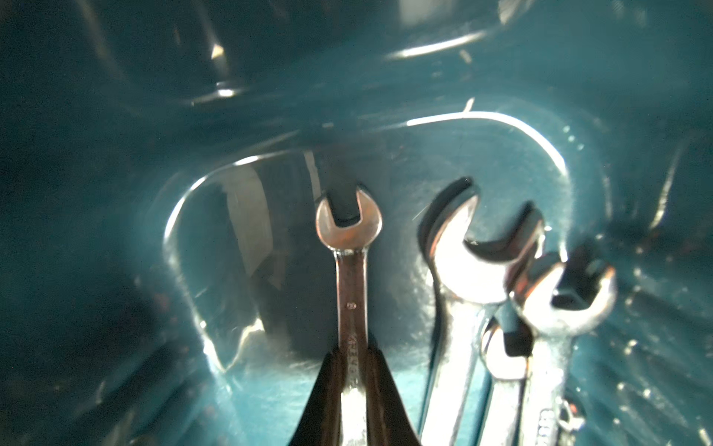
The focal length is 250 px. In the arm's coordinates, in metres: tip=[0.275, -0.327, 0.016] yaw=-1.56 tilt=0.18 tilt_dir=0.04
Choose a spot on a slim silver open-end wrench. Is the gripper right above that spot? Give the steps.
Slim silver open-end wrench: at (351, 301)
Where the gripper would land: (354, 362)
Error right in the image ≈ -0.001 m
Error up in the image ≈ 0.027 m
Image right, in the arm's axes = (cos(yaw), sin(yaw)) = (cos(-1.56), sin(-1.56)) = (0.011, -1.000)
Image up, in the arm's axes = (-sin(yaw), cos(yaw)) = (1.000, 0.011)
Move = error right · image right + error up · image up = -0.001 · (0.011, -1.000) + 0.027 · (1.000, 0.011) = (0.027, 0.001) m
Goal = tip + move = (0.275, -0.327) + (0.027, 0.001) = (0.302, -0.326) m
Distance to move = √(0.027² + 0.001²) = 0.027 m
Lined up (within 0.02 m)? 0.027 ≥ 0.02, so no
